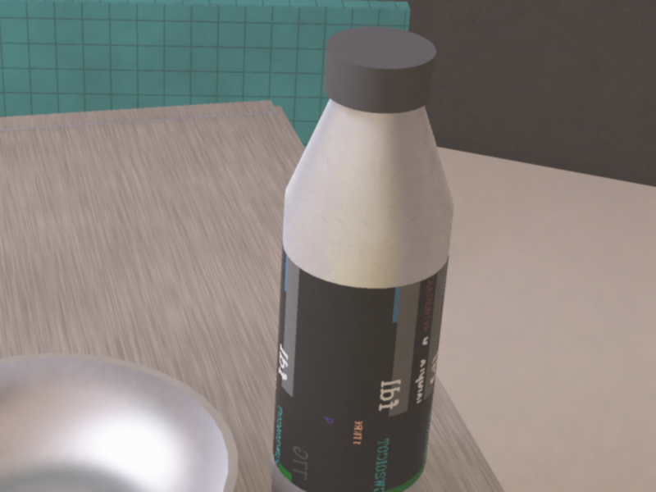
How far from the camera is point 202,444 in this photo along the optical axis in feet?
1.499

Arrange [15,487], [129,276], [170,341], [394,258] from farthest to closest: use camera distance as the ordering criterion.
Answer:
[129,276] > [170,341] > [15,487] > [394,258]

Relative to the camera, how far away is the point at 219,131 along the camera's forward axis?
70.3cm

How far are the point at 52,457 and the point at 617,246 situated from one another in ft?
9.930

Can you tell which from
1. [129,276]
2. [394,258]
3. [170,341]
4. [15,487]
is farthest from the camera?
[129,276]

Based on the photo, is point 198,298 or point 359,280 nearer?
point 359,280

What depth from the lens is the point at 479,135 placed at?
12.327ft

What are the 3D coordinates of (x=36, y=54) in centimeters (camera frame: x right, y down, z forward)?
(-25.5, -16.8, 128.0)

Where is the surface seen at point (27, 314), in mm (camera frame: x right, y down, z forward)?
(-114, 26, 555)

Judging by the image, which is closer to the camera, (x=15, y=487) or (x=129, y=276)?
(x=15, y=487)

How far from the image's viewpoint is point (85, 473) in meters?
0.469

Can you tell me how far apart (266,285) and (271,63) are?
743 millimetres

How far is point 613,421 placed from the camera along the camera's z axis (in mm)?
2800

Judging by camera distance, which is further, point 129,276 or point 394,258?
point 129,276

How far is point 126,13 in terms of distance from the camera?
4.159ft

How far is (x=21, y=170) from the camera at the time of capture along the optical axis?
0.657 metres

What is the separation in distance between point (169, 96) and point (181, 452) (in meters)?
0.876

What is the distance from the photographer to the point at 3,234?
1.989 ft

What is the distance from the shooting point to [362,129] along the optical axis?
0.396m

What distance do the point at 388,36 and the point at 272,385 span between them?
0.537 ft

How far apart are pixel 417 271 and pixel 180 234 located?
222 millimetres

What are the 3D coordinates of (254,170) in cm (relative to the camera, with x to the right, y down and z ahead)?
(-3.4, -3.4, 66.9)

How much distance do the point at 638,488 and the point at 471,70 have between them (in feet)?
4.539
